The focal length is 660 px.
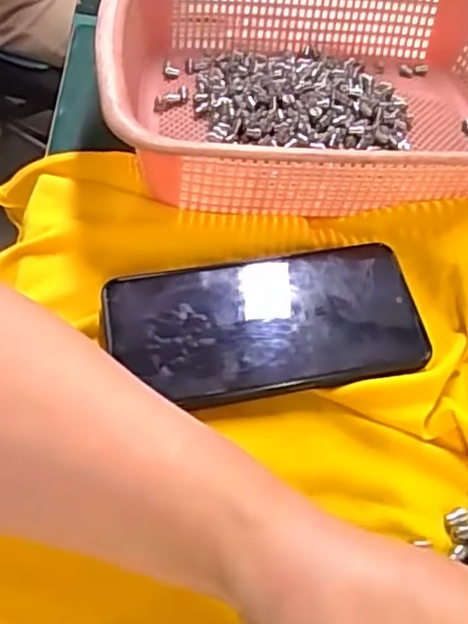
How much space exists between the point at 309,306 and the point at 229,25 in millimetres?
263

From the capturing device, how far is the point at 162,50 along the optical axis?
0.484m

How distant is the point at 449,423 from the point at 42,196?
0.265m

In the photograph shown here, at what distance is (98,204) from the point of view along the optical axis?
39.1cm

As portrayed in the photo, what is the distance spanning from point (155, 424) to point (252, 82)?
0.943 ft

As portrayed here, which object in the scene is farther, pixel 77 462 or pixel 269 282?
pixel 269 282

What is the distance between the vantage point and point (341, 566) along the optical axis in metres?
0.207

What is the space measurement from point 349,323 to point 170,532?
15.8 centimetres

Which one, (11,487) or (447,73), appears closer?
(11,487)

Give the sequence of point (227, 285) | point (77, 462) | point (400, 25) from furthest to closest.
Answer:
point (400, 25) > point (227, 285) > point (77, 462)

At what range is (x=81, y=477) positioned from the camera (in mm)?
236

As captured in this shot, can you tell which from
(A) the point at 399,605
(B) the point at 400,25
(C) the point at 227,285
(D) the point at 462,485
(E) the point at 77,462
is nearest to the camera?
(A) the point at 399,605

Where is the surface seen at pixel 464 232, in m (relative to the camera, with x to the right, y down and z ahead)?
(0.129, -0.044, 0.360)

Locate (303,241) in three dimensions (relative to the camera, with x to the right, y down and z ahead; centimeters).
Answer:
(4.0, -4.1, 37.5)

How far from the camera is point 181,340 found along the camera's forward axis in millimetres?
334

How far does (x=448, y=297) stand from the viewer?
0.364 metres

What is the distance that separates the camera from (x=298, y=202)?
15.07 inches

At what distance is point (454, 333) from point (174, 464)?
0.196 metres

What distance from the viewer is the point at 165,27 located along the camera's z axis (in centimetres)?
47.7

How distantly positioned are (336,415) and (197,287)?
0.319 ft

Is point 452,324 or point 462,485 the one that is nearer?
point 462,485

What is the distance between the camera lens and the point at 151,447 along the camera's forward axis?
23.7 centimetres

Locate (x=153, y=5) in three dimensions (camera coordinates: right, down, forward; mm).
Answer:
(-58, -223, 460)
